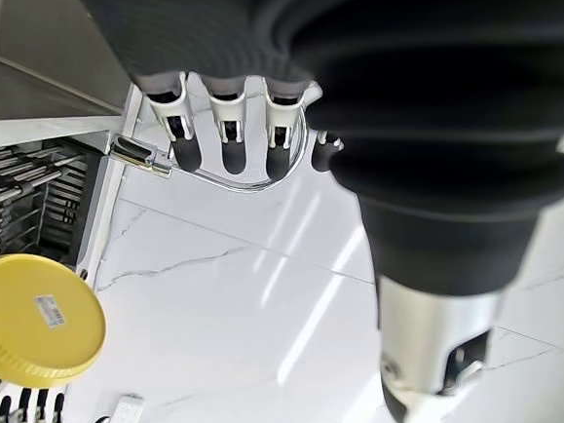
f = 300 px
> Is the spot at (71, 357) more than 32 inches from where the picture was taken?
No
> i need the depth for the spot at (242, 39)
2.6 inches
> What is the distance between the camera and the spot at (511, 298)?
34.6 inches
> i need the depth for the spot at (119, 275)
28.9 inches
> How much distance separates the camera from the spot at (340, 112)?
2.4 inches
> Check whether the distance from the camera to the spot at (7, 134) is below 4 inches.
No
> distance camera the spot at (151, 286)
29.8 inches
